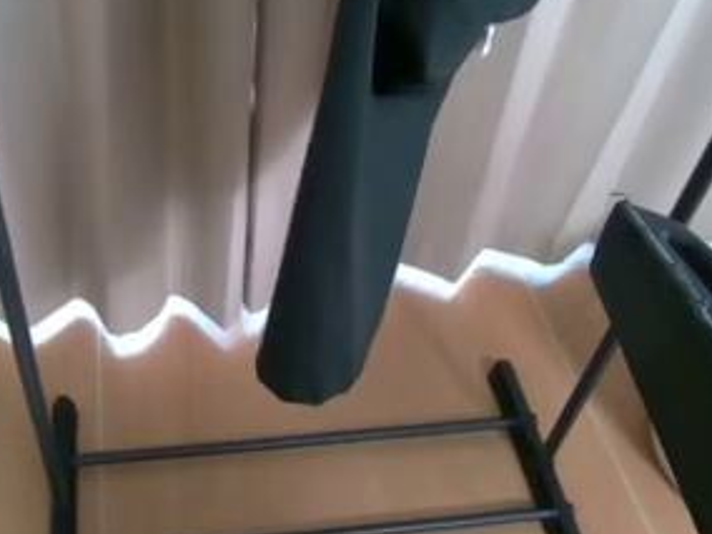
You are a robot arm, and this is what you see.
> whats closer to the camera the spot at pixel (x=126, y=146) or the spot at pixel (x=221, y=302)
spot at pixel (x=126, y=146)
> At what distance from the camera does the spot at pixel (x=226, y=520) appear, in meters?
1.25
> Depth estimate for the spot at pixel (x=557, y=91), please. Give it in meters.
1.42
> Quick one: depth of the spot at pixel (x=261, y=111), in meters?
1.20
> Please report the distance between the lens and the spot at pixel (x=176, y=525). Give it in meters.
1.23
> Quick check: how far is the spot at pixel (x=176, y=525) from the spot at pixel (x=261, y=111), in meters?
0.65
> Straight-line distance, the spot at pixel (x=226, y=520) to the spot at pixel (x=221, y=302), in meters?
0.39
